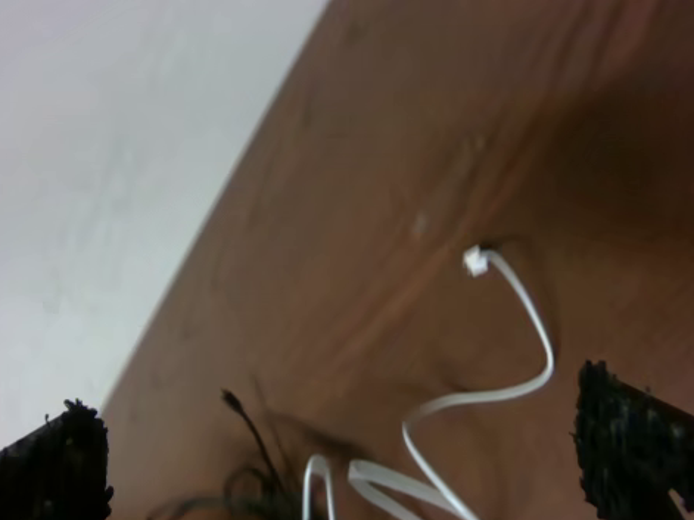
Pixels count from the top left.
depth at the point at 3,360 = 67 cm
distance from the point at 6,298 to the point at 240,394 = 37 cm
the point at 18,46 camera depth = 44 cm
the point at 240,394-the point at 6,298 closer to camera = the point at 240,394
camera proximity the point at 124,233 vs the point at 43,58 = the point at 43,58
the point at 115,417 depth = 76 cm
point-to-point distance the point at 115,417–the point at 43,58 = 56 cm
